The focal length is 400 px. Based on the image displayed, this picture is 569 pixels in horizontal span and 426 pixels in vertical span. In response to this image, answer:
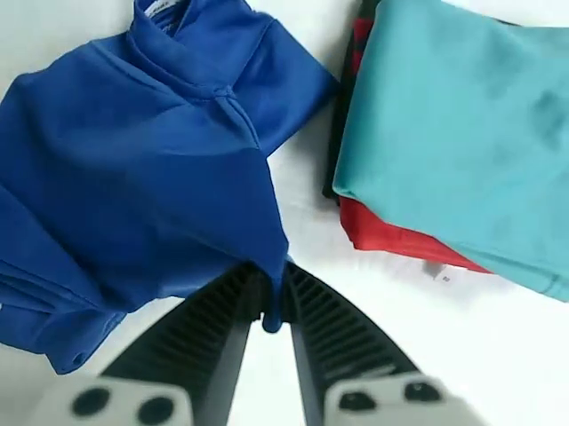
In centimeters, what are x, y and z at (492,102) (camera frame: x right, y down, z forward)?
(11.0, -6.1, 22.2)

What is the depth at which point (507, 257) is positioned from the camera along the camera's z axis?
0.717 ft

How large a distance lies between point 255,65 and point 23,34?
0.490 ft

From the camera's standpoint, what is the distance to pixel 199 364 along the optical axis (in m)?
0.087

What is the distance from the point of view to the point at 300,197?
0.874 ft

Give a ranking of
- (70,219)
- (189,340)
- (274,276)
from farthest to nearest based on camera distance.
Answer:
(70,219) > (274,276) > (189,340)

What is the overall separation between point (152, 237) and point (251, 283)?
3.90 inches

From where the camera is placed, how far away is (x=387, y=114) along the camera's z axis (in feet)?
0.696

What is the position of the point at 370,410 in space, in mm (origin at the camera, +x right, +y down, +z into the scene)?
(14, 35, 71)

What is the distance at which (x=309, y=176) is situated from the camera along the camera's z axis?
267mm

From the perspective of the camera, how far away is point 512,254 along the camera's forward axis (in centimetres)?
21.8

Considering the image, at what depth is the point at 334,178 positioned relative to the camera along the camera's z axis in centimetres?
21.6

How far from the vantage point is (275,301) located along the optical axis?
0.133m

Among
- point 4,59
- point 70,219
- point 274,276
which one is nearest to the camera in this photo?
point 274,276

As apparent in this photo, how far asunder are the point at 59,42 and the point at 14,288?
0.153 metres

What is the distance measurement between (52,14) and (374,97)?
8.14 inches

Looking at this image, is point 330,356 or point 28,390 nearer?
point 330,356

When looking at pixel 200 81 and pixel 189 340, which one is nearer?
pixel 189 340

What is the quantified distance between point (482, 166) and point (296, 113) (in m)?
0.107

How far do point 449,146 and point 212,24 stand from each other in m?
0.149

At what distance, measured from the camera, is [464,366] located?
0.278m

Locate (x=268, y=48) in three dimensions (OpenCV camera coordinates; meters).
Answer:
(-0.015, -0.096, 0.233)

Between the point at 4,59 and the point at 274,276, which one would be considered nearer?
the point at 274,276
